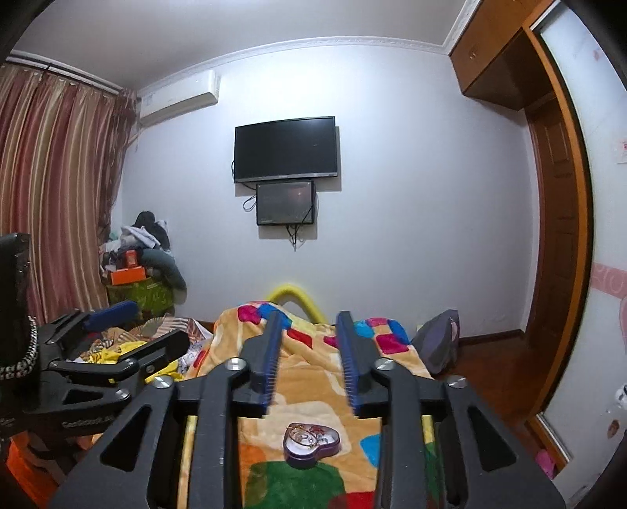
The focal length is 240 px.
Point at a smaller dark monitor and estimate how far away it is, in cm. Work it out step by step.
Location: (281, 202)
Opposite edges: (256, 204), (315, 202)
Size in pixels = √((315 - 256)² + (204 - 202)²) = 59 px
Real size ≈ 40.1 cm
Distance = focal length × real size / size in pixels = 240 × 40.1 / 59 = 163.1 cm
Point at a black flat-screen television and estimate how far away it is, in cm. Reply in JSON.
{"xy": [297, 147], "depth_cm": 151.5}
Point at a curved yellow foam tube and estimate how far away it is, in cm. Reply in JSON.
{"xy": [310, 308], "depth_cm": 168.0}
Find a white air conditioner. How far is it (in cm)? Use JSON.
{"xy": [196, 91], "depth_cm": 148.3}
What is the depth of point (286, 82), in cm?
151.7
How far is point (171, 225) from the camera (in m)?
1.82
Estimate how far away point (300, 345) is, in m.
0.80
